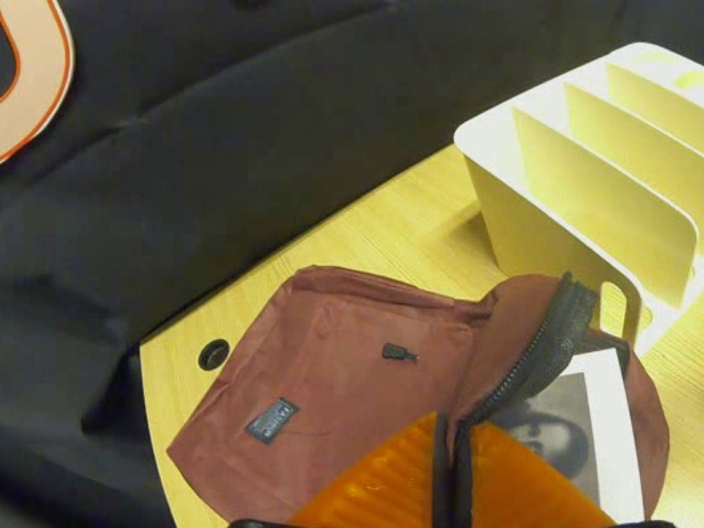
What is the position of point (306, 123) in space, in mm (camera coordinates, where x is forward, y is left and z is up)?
(527, 65, 206)

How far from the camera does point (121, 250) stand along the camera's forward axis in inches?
20.06

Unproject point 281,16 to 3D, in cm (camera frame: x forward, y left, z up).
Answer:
(40.9, 9.7, 31.7)

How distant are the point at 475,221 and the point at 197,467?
0.48m

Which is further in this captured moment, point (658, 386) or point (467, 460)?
point (658, 386)

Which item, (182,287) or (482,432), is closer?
(482,432)

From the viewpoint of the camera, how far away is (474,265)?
512 millimetres

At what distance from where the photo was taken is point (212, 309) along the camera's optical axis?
628 millimetres

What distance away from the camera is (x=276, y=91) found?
18.72 inches

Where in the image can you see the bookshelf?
(626, 165)

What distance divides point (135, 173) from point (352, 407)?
0.38m

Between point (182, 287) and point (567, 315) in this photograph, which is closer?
point (567, 315)

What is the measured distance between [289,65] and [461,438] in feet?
1.60

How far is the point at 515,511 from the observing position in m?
0.08

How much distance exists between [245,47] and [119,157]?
0.661ft

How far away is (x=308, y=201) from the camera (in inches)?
24.35

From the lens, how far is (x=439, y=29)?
0.51 m

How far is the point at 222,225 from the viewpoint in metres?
0.57
